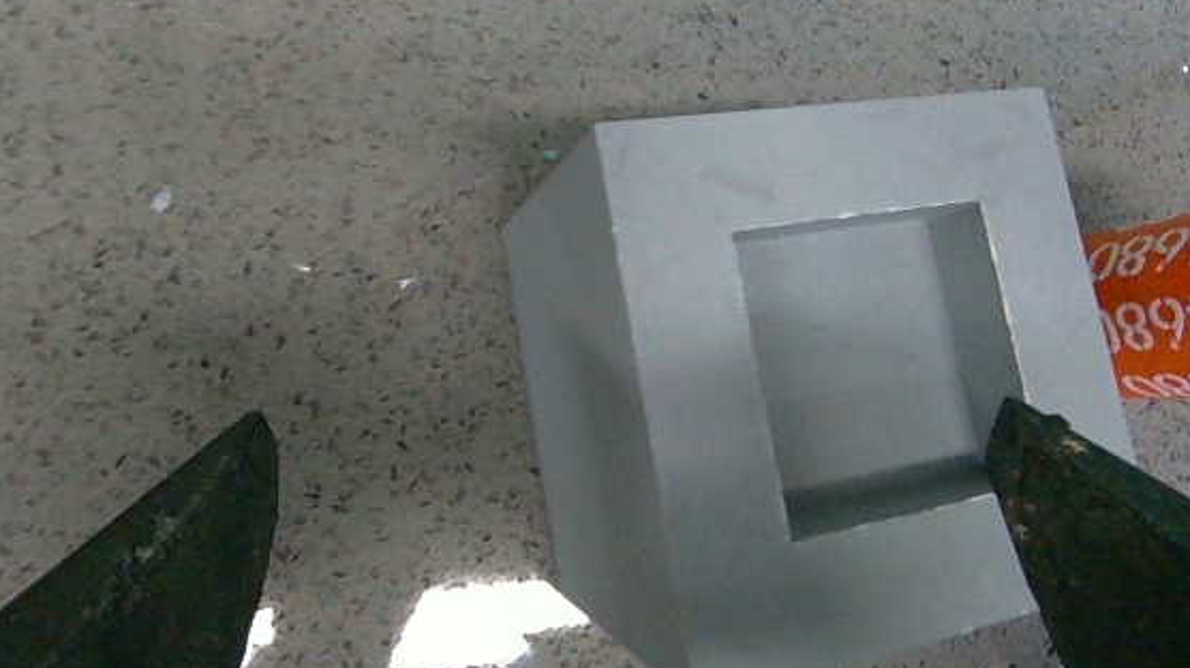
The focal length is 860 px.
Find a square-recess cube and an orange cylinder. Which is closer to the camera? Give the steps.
Square-recess cube: at (784, 311), depth: about 15.3 cm
Orange cylinder: at (1158, 272), depth: about 19.9 cm
Compare the depths: 15.3 < 19.9
Closer to the camera: square-recess cube
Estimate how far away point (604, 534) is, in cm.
15.7
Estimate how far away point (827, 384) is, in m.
0.153
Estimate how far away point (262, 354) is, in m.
0.192
